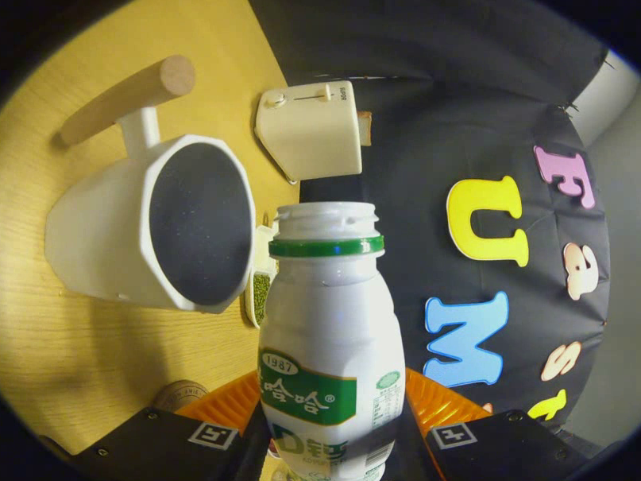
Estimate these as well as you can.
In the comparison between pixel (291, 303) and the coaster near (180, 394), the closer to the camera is pixel (291, 303).
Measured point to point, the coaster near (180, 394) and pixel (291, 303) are 19.2 centimeters apart.
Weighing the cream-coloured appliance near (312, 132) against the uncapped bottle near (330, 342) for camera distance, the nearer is the uncapped bottle.
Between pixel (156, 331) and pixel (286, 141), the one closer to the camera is pixel (156, 331).
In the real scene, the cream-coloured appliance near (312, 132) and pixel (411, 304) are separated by 55.2 centimeters, point to point.
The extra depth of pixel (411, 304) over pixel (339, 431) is 60.0 centimeters.
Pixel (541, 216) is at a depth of 68.9 centimeters.
